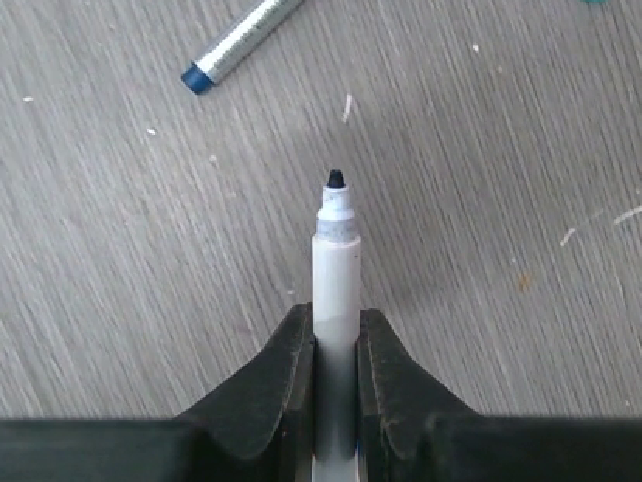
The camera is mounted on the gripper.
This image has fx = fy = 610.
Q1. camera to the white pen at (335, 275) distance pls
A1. 12.0 cm

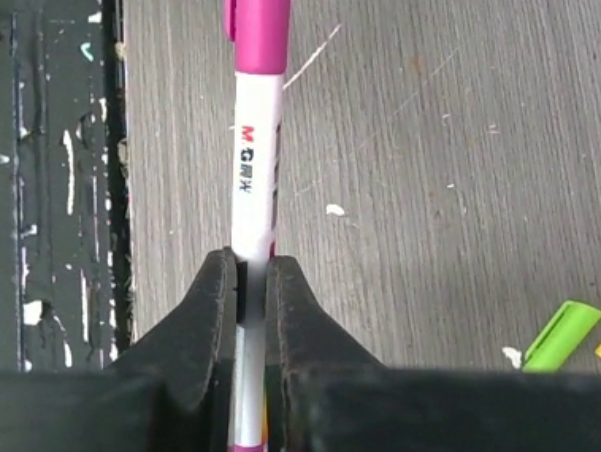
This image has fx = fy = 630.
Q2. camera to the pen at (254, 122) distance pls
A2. 12.9 cm

